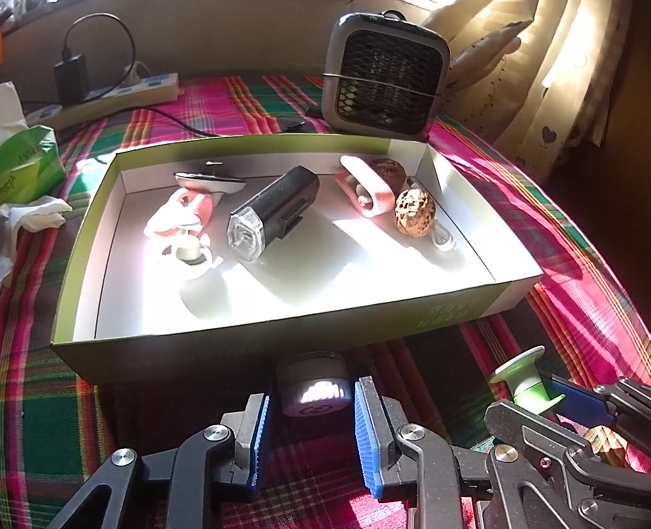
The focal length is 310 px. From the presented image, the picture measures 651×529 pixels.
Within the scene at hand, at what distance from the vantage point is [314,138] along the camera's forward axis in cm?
21.1

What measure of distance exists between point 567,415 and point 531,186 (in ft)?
1.09

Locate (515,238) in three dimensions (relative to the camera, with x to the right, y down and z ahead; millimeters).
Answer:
(120, -19, 171)

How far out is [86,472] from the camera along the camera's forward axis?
7.6cm

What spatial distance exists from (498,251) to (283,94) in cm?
34.6

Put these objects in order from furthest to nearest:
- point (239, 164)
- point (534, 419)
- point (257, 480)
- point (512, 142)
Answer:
point (512, 142)
point (239, 164)
point (534, 419)
point (257, 480)

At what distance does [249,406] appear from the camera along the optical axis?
8.7cm

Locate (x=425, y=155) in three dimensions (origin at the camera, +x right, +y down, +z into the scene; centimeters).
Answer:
(8.4, -9.3, 24.4)

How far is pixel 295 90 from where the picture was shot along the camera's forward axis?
0.41m

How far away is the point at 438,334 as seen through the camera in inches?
6.16

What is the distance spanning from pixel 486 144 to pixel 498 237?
31.6cm

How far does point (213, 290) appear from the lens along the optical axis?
0.15m

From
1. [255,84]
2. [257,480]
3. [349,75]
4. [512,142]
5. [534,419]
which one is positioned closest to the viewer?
[257,480]

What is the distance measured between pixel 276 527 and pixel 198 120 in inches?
13.46

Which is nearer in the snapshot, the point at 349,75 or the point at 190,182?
the point at 190,182

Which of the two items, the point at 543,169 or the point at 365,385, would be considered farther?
the point at 543,169

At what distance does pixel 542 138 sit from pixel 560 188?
196 mm

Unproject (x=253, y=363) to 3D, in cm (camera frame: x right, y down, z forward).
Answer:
(-2.9, 3.9, 11.8)

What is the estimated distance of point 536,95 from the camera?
577 mm

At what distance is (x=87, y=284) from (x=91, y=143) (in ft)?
0.77

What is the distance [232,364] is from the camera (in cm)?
11.5

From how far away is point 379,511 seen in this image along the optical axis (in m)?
0.09
